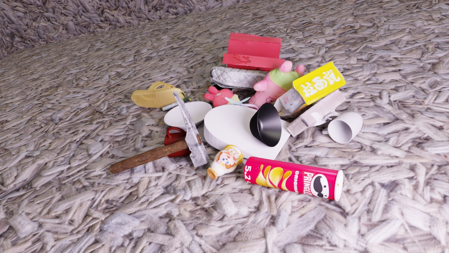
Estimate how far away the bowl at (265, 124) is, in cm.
91.1
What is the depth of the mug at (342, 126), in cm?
90.4
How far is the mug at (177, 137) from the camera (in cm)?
96.4
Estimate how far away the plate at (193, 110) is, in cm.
114.9
